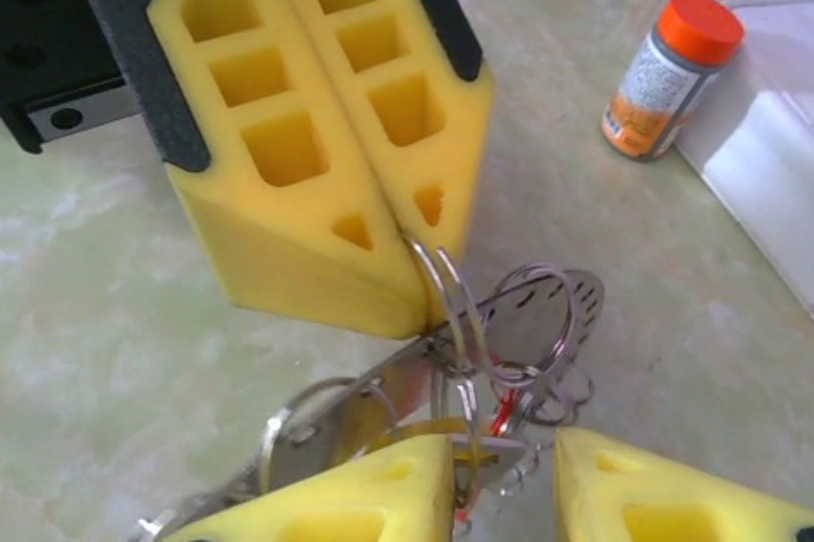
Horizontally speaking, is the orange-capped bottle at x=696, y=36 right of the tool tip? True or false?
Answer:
True
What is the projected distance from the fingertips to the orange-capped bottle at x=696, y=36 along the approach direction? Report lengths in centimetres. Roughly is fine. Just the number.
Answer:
34
